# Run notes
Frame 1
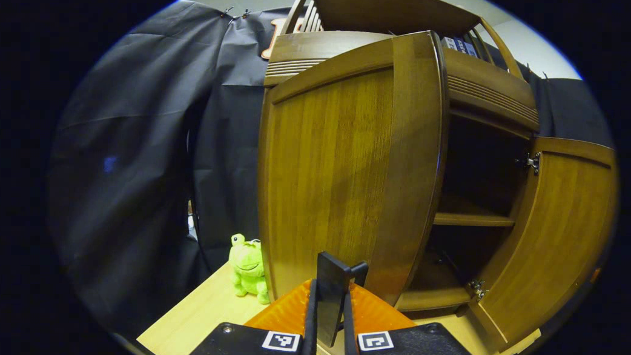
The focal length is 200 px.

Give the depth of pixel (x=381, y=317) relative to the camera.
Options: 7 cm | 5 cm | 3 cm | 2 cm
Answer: 7 cm
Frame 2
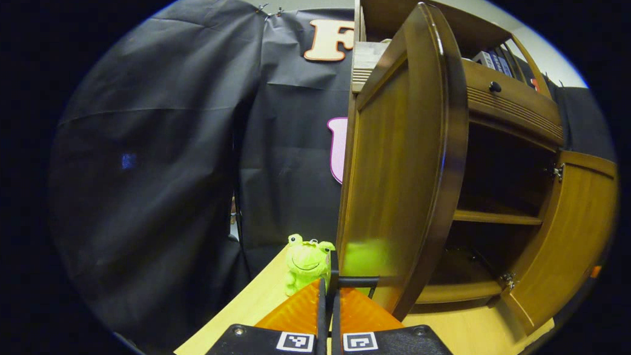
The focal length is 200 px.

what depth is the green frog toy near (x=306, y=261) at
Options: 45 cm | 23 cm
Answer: 45 cm
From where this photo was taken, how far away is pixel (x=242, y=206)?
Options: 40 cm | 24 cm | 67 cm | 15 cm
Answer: 67 cm
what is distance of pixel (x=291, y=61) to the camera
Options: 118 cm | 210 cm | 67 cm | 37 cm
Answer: 67 cm
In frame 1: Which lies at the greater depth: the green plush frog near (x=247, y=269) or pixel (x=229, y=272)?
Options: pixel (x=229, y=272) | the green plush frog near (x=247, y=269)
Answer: pixel (x=229, y=272)
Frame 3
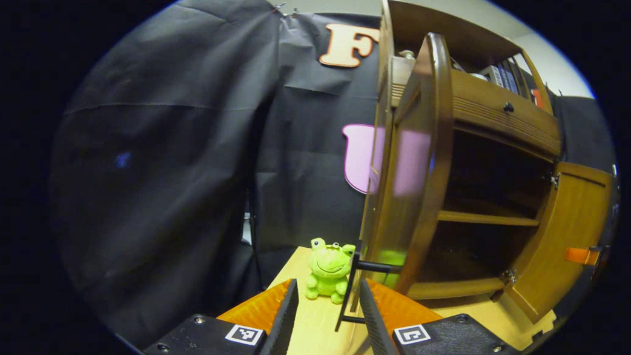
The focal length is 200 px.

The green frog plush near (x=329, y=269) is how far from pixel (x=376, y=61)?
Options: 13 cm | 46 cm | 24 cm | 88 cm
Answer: 88 cm
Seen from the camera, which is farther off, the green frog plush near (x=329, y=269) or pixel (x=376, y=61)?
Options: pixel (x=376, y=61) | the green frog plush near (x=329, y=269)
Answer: pixel (x=376, y=61)
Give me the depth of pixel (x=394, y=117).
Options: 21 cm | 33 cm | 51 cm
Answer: 33 cm
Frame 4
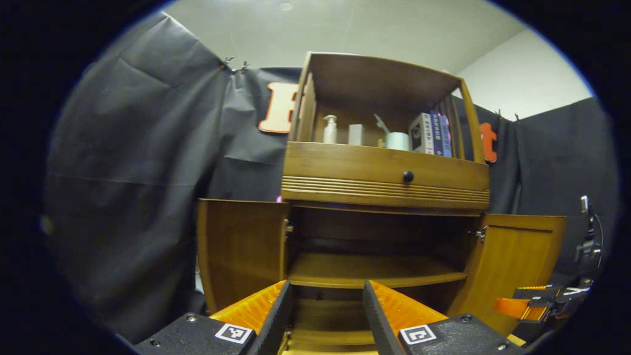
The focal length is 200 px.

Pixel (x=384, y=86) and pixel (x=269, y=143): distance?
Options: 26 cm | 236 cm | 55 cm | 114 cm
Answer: 55 cm
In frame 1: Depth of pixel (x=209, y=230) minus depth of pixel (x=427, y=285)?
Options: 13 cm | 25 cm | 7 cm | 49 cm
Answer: 25 cm
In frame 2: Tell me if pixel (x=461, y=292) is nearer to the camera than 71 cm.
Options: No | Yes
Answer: Yes
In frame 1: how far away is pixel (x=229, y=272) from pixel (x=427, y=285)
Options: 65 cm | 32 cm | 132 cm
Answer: 65 cm
